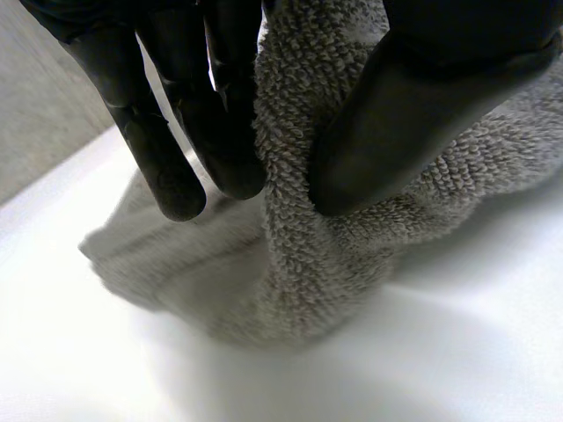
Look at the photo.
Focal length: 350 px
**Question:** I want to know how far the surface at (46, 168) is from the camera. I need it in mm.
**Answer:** 535 millimetres

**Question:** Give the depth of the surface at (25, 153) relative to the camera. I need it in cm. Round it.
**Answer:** 51 centimetres

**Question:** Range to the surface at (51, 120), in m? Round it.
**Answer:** 0.53 metres

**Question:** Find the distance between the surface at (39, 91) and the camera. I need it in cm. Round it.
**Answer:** 51 centimetres

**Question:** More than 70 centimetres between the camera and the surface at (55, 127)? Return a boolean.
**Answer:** false

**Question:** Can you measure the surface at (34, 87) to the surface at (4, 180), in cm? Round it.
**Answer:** 14 centimetres

